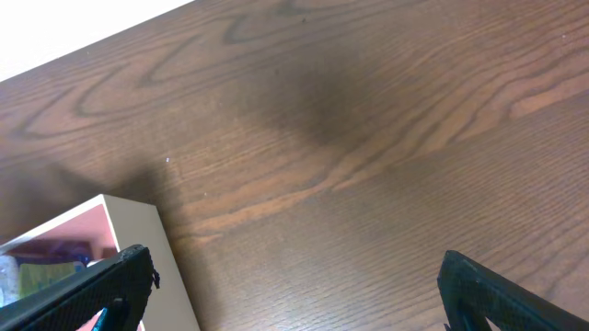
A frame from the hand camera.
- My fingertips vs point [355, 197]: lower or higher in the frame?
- lower
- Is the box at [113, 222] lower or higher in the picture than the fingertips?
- higher
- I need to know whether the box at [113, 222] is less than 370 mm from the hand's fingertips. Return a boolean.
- true
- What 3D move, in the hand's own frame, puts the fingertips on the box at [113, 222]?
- 168 mm to the left; 94 mm down; 158 mm forward
